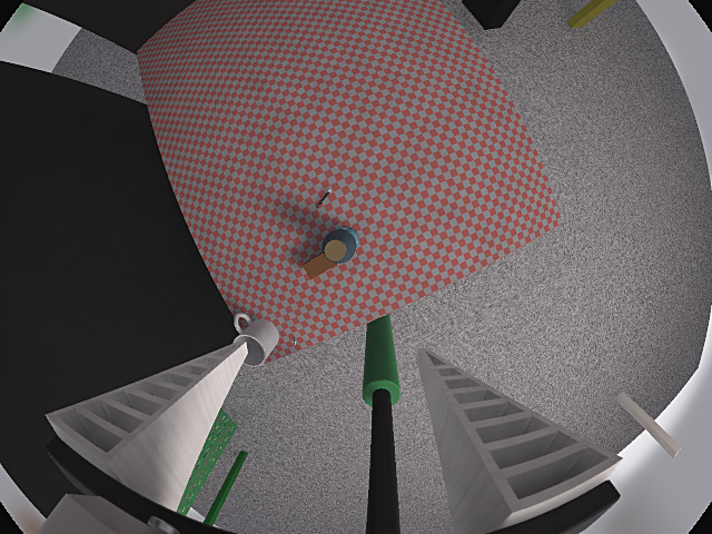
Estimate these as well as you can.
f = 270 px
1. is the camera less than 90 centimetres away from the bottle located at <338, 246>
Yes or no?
Yes
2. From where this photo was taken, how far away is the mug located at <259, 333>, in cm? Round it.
50 centimetres
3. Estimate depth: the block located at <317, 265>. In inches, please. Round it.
19 inches
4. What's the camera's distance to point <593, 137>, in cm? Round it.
117 centimetres
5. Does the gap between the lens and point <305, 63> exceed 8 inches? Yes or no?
Yes
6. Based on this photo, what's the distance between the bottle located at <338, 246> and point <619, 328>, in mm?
2588 millimetres
